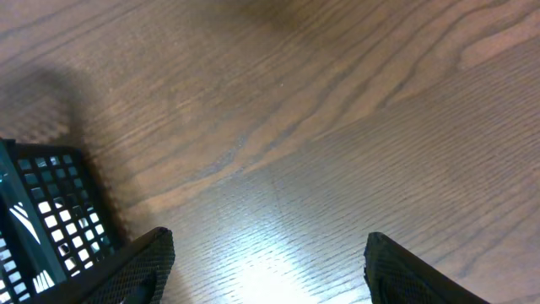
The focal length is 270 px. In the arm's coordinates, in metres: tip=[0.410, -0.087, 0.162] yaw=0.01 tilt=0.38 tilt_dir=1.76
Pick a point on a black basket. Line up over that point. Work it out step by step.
Black basket: pixel (59, 231)
Where the gripper would land: (281, 177)
Gap right in the picture ≈ -0.174 m
Gap up in the picture ≈ -0.037 m
Picture right, in the arm's axes = (cos(yaw), sin(yaw)) = (cos(0.01), sin(0.01)) = (1.000, 0.010)
Picture up, in the arm's axes = (-sin(yaw), cos(yaw)) = (-0.010, 1.000)
Move = gap right × picture right + gap up × picture up = -0.174 × (1.000, 0.010) + (-0.037) × (-0.010, 1.000) = (-0.174, -0.039) m
New position = tip + move = (0.410, -0.087) + (-0.174, -0.039) = (0.236, -0.126) m
Distance to move = √((-0.174)² + (-0.039)²) = 0.178 m
Lined up to begin with (within 0.02 m)? 0.178 ≥ 0.02, so no
